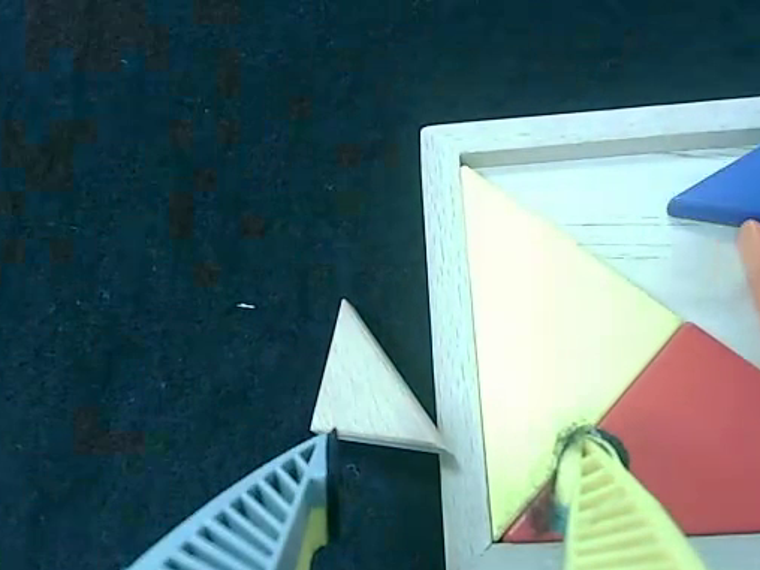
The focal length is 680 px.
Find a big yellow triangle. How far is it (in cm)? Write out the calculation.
Pixel: (569, 332)
Opposite edges: (476, 353), (670, 336)
Size in the image = sqrt((670 - 476)**2 + (353 - 336)**2) = 195 px
Physical size ~ 4.5 cm
Depth = focal length * physical size / size in the image = 680 * 4.5 / 195 = 15.7 cm
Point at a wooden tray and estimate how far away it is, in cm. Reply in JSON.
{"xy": [639, 153], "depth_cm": 18.2}
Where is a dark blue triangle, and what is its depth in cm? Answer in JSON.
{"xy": [754, 187], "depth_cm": 17.0}
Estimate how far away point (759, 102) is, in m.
0.180
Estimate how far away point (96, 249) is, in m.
0.189
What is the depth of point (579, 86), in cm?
19.1
